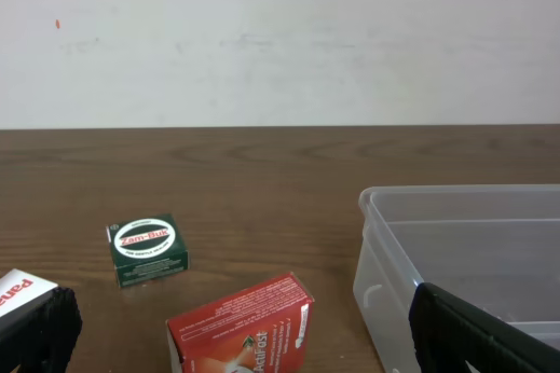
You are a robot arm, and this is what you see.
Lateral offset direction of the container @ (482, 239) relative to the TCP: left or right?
right
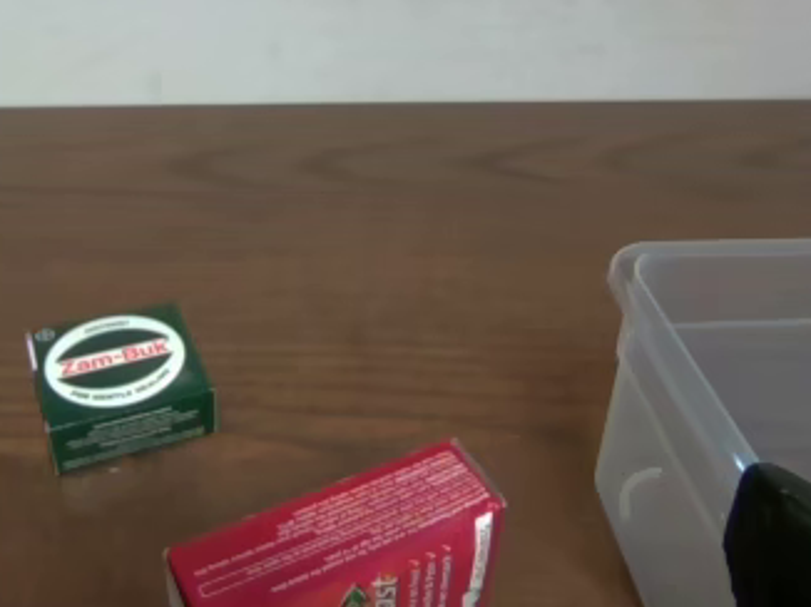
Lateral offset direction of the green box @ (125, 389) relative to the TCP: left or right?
left
